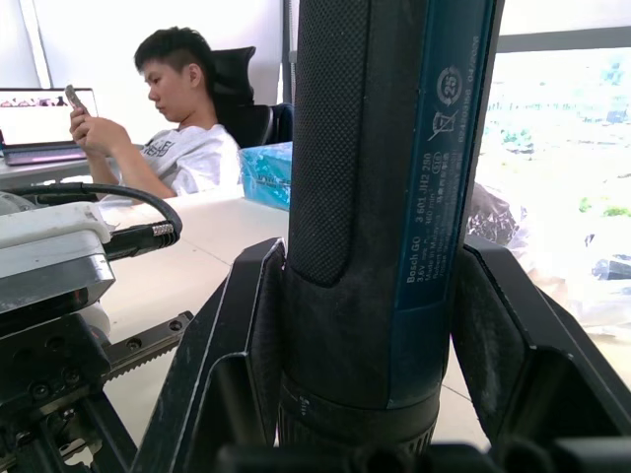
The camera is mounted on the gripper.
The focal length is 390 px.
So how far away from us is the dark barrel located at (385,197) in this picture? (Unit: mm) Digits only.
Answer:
64
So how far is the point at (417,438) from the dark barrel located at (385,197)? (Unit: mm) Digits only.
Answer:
52
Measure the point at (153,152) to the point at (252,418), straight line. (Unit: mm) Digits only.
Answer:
1078
